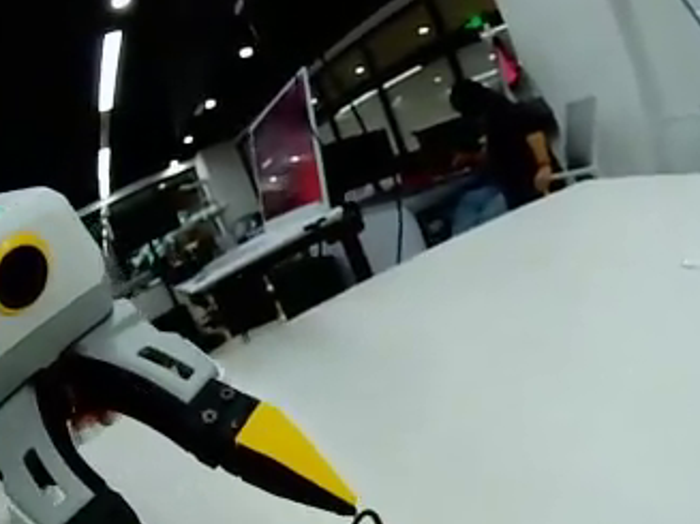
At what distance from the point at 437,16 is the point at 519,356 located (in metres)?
3.336

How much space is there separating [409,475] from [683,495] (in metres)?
0.145

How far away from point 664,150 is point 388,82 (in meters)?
2.428

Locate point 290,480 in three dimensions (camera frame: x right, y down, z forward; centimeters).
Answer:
(-2.1, 7.2, 13.8)

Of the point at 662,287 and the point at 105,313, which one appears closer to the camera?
the point at 105,313

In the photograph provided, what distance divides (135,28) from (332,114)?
2.051 metres

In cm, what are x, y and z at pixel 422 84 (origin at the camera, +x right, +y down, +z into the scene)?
(53.2, -140.8, 333.0)

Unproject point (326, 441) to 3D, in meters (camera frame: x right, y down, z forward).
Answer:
(-0.017, 0.120, 0.288)

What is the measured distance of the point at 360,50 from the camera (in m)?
3.625

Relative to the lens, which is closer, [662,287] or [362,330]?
[662,287]

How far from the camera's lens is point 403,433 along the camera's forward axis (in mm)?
268

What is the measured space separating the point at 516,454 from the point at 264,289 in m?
2.465

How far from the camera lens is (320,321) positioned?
1.856 feet

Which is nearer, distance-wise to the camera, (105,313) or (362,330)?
(105,313)

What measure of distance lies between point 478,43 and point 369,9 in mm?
1037

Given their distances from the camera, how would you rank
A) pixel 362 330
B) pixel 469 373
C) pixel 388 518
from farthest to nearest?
pixel 362 330 > pixel 469 373 > pixel 388 518

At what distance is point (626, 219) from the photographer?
1.908 ft

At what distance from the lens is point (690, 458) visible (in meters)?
0.153

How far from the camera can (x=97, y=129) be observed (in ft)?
10.677

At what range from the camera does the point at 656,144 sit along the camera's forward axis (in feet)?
5.182

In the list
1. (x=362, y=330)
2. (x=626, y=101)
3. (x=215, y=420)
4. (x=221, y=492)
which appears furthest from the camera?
(x=626, y=101)

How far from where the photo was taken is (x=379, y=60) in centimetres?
353.2

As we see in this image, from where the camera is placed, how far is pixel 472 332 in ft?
1.253
